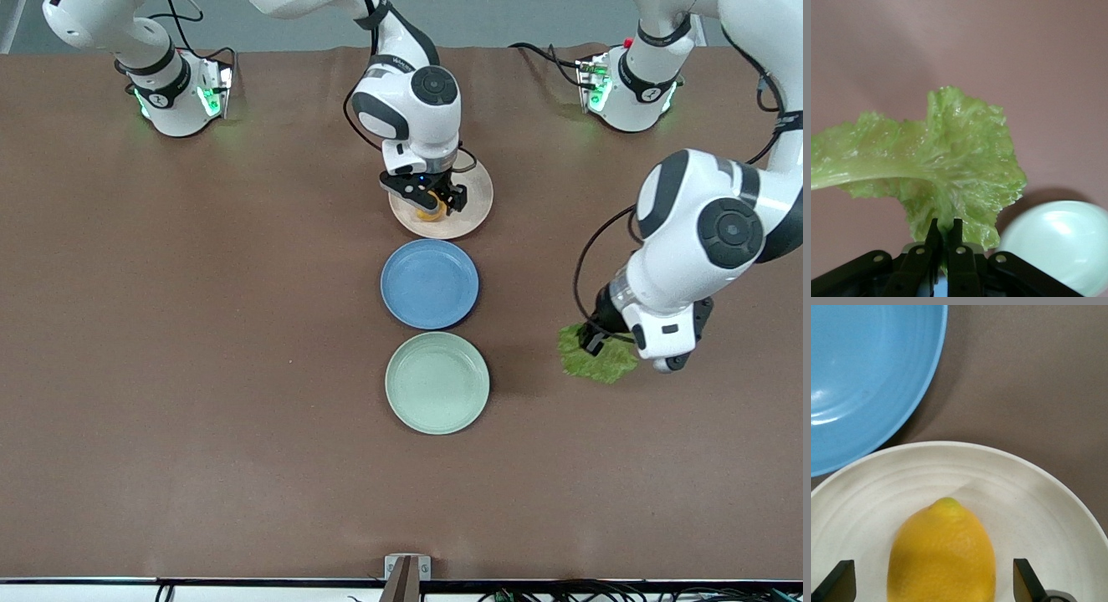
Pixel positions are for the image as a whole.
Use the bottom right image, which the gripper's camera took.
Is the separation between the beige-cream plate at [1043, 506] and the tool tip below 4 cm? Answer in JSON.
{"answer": false}
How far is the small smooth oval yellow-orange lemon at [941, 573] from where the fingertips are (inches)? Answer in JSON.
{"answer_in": 1.3}
